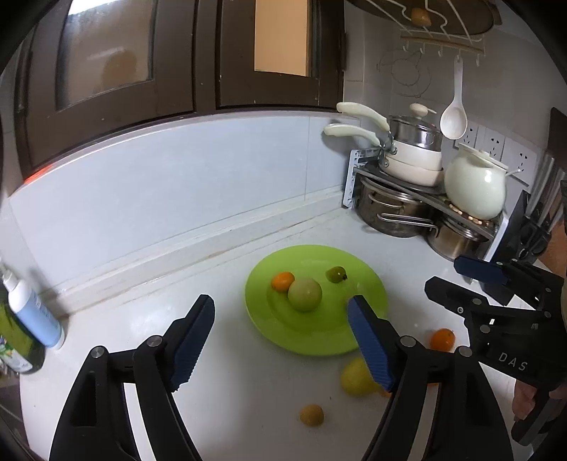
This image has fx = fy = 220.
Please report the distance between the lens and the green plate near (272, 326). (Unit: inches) Close to 10.7 inches.
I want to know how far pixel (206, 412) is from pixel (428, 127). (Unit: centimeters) Straight line: 62.6 centimeters.
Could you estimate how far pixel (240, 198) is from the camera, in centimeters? The camera is 40.3 centimeters from pixel (240, 198).
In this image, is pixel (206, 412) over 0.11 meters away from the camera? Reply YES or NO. YES
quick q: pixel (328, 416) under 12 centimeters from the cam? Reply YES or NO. NO
